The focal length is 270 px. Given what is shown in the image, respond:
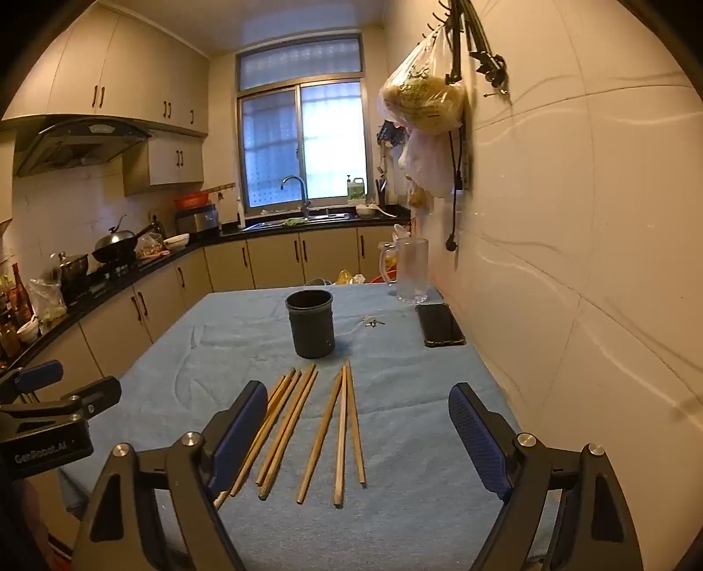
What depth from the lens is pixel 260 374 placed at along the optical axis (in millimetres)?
423

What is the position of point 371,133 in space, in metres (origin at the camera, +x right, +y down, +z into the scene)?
(0.119, -1.423, 1.829)

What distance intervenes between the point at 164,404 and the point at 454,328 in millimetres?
550

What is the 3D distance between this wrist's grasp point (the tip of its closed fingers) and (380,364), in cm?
31.8

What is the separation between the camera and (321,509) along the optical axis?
215mm

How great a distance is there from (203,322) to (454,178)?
81.9cm

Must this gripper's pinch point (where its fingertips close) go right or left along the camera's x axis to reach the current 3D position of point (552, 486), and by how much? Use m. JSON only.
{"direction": "right", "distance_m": 0.064}

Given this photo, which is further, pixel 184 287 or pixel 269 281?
pixel 269 281

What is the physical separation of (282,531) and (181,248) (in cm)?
171.2

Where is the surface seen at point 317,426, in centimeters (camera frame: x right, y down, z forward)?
(-5.1, 14.9, 32.5)

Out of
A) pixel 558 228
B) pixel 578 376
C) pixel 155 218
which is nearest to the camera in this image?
pixel 578 376

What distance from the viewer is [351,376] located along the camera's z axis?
0.414 metres

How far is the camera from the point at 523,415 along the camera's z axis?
443 mm

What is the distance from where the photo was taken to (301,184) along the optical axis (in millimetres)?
1983

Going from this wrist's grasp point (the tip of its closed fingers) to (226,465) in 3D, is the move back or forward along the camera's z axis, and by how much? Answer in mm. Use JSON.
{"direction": "back", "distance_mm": 56}

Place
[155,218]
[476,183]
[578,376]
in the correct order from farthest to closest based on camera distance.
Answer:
[155,218], [476,183], [578,376]

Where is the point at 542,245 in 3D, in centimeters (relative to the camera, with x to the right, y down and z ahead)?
(32.4, -11.4, 38.1)

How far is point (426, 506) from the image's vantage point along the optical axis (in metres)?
0.211

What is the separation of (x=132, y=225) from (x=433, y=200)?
1.991 metres

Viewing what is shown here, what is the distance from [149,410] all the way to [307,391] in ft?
0.906

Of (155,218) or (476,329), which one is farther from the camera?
(155,218)

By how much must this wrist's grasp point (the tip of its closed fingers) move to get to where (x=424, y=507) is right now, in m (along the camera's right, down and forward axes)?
(0.066, 0.159, 0.081)

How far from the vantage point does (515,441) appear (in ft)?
0.238

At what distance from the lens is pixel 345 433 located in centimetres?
31.0

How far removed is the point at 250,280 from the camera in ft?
5.772

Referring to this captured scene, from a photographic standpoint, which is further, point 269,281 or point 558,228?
point 269,281

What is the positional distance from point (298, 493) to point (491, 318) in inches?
22.73
